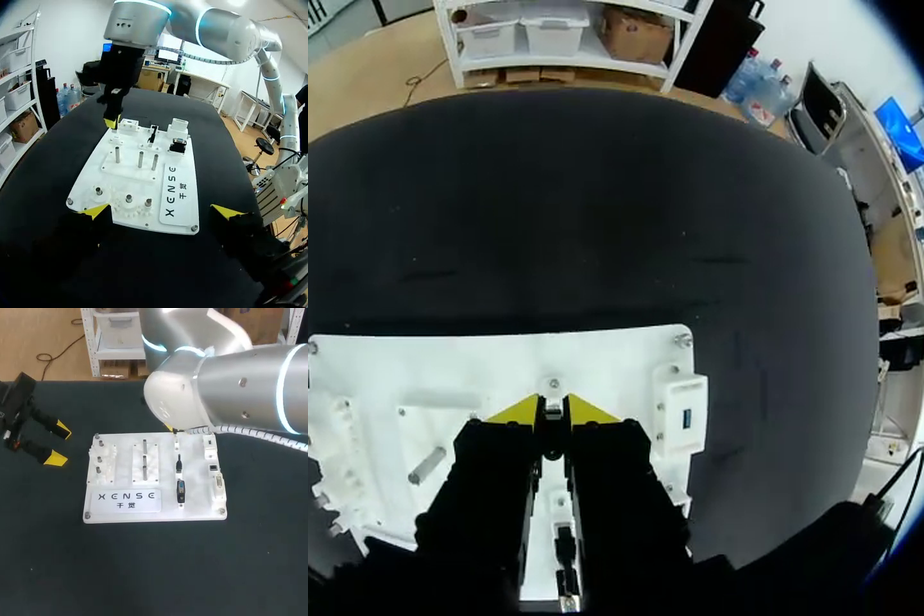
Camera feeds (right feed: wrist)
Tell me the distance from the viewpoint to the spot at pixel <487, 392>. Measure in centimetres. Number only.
14.0
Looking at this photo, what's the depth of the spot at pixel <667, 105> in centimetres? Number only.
21.0
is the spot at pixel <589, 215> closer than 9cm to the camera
No
